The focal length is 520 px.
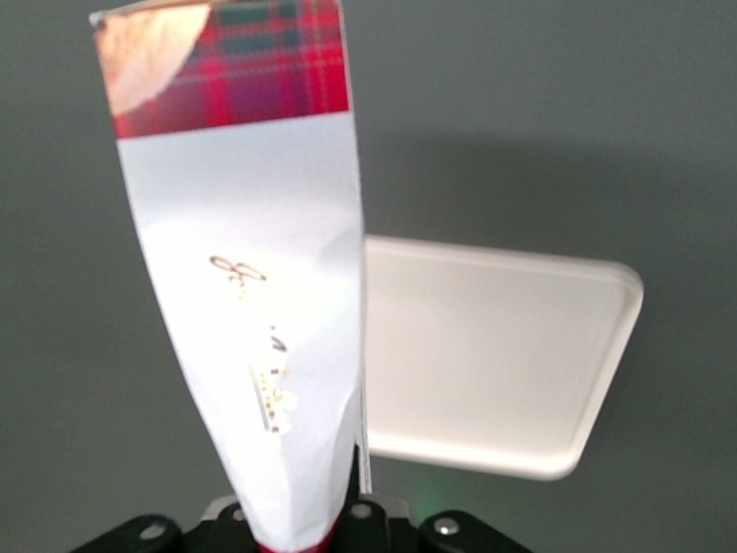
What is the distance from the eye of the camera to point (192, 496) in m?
0.618

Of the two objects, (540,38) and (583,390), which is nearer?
(540,38)

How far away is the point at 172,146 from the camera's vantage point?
9.0 cm

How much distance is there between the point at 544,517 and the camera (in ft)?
1.960

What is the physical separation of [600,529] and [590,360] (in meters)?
0.227

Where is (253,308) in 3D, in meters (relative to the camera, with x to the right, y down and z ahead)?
(-0.021, 0.006, 0.093)

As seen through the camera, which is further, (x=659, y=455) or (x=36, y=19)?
(x=659, y=455)

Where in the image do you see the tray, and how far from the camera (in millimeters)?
[504, 359], 530 millimeters

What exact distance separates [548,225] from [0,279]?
554 millimetres

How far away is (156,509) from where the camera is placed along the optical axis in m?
0.635

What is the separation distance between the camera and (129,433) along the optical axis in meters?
0.588

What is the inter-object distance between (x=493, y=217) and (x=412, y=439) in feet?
0.862

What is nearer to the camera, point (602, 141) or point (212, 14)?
point (212, 14)

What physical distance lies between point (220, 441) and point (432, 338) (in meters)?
0.443

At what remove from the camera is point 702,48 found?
41.5cm

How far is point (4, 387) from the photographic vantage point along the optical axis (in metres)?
0.580

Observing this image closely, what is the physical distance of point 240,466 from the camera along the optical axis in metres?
0.093

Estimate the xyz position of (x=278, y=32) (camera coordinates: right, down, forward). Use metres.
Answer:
(-0.015, -0.042, 0.090)
